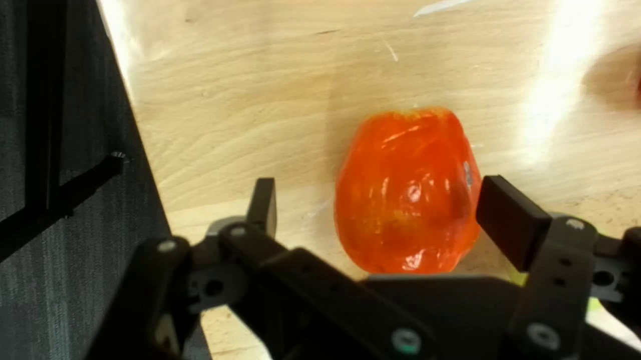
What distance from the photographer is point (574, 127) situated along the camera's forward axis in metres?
0.221

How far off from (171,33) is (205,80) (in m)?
0.028

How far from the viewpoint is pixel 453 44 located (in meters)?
0.202

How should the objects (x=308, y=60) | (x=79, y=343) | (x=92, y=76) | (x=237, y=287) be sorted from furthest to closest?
(x=79, y=343)
(x=92, y=76)
(x=308, y=60)
(x=237, y=287)

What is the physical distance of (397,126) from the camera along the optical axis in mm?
163

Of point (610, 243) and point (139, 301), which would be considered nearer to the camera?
point (139, 301)

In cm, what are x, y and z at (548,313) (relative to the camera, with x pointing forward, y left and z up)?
(7.3, -4.5, -2.6)

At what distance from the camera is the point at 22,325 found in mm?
1042

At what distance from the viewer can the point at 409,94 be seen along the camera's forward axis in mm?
208

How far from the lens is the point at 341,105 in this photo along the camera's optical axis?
205mm

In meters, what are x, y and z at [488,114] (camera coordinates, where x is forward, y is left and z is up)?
(0.215, -0.098, 0.039)

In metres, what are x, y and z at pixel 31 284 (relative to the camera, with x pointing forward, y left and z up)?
(1.010, 0.795, -0.283)

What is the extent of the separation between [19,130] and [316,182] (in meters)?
0.936

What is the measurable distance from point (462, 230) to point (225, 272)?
0.345 feet

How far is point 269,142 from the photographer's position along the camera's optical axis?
21.0 centimetres

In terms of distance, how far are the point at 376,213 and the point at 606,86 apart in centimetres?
17.0

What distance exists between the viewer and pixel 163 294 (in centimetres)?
8.6

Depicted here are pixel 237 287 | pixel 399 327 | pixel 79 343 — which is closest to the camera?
pixel 399 327

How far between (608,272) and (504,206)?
1.49 inches

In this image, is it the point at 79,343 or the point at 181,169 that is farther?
the point at 79,343

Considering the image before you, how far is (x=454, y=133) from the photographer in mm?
163

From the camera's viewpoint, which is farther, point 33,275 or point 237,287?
point 33,275

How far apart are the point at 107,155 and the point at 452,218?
96.9 centimetres
